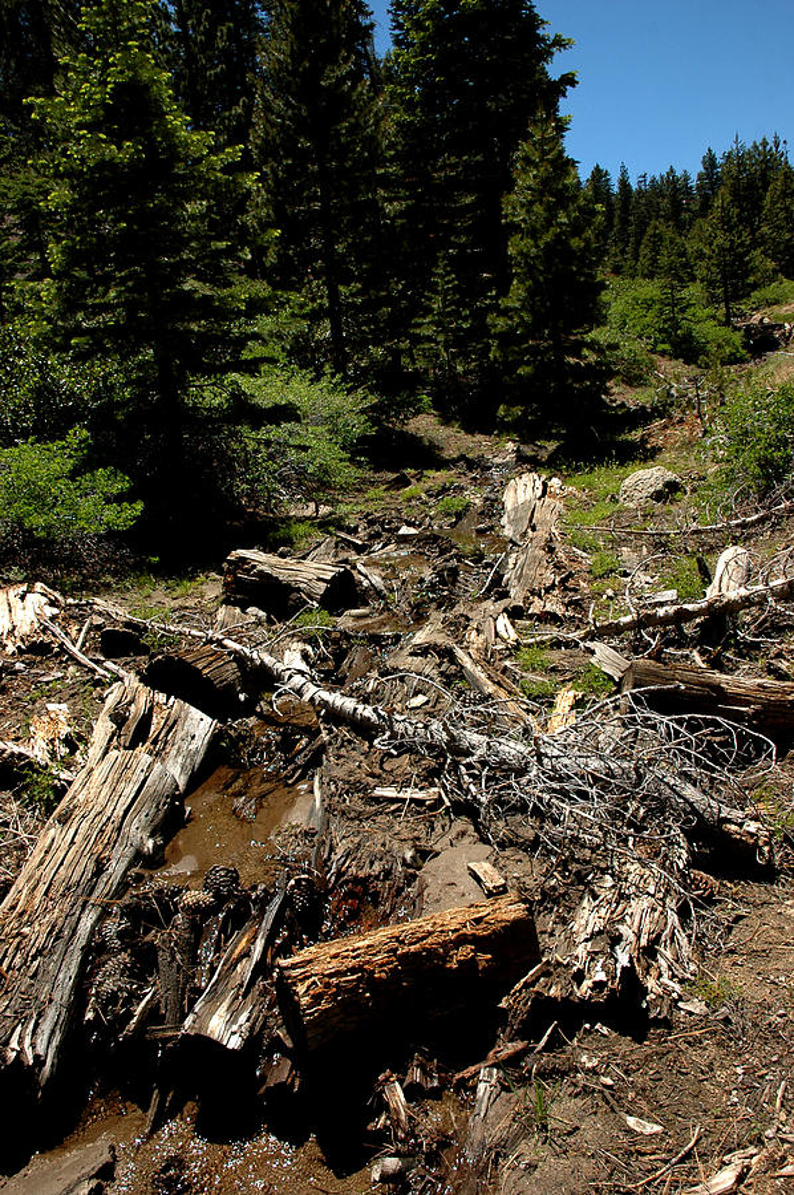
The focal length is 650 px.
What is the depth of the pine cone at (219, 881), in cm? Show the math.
Edge pixels: (202, 884), (240, 884)
True size ≈ 26.6 cm
Size in pixels = 240 − 202 = 38 px
Distance from the camera = focal length × true size ÷ size in pixels = 650 × 26.6 ÷ 38 = 455.0 cm
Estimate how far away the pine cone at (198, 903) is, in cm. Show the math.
Edge pixels: (179, 903), (218, 903)
True size ≈ 26.4 cm
Size in pixels = 218 − 179 = 39 px
Distance from the camera = focal length × true size ÷ size in pixels = 650 × 26.4 ÷ 39 = 440.0 cm
